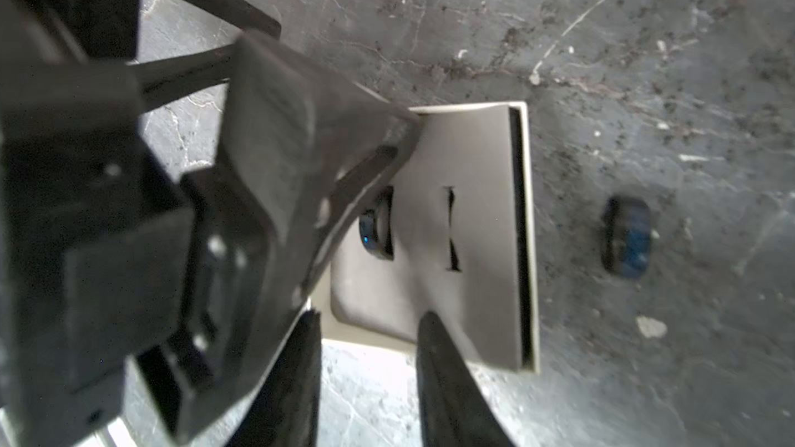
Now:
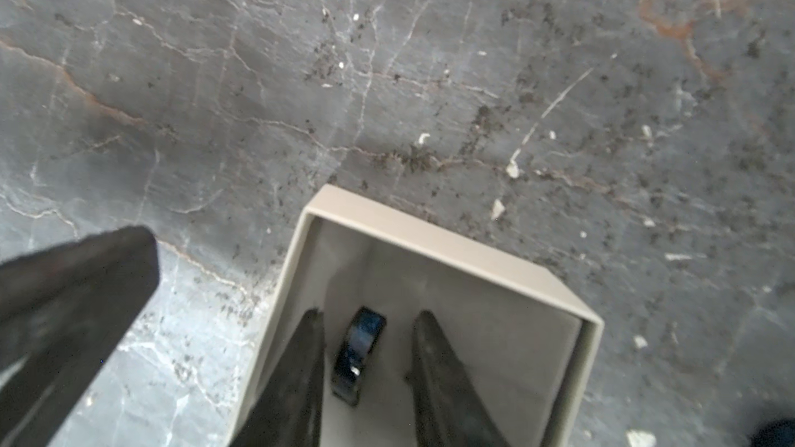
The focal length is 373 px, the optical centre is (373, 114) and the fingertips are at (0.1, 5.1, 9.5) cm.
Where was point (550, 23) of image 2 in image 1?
out of view
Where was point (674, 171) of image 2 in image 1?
[689, 80]
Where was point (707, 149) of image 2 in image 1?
[724, 61]
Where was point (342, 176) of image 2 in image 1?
[398, 81]
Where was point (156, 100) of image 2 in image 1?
[280, 30]
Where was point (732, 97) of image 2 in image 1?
[752, 14]
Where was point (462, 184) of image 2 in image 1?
[491, 89]
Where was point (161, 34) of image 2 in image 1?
out of view
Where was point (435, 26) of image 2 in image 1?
out of view
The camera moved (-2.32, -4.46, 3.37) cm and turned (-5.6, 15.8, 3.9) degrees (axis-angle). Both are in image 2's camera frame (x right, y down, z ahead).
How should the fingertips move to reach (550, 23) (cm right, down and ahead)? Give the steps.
Same point in image 1: out of view, so can't triangulate
Depth ≈ 11.2 cm
Right of the camera = (x - centre x) × depth / focal length = (550 - 373) × 11.2 / 373 = 5.3 cm
Down from the camera = (y - centre y) × depth / focal length = (23 - 114) × 11.2 / 373 = -2.7 cm
From the fingertips = (right, down, depth) - fingertips = (5.3, -2.7, 11.2) - (0.1, 5.1, 9.5) = (5.2, -7.8, 1.7) cm
Between the fingers? no
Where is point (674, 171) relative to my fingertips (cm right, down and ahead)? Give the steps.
Same point in image 1: (689, 80)
Lens distortion: small
With the camera's turn undone = (689, 80) rotated by (5.6, -15.8, -3.9) degrees = (542, 36)
Disparity in y = 36 - 171 = -135 px
Pixels from centre = 36 - 114 = -78 px
Depth = (focal length × move down - pixels from centre × move ahead) / disparity = (373 × (-4.46) - (-78) × 3.37) / (-135) = (-1663.58 - (-262.86)) / (-135) = -1400.72 / (-135) = 10.4 cm
Right of the camera = (x - centre x) × depth / focal length = (674 - 373) × 10.4 / 373 = 8.4 cm
Down from the camera = (y - centre y) × depth / focal length = (171 - 114) × 10.4 / 373 = 1.6 cm
From the fingertips = (right, down, depth) - fingertips = (8.4, 1.6, 10.4) - (0.1, 5.1, 9.5) = (8.3, -3.5, 0.9) cm
Between the fingers? no
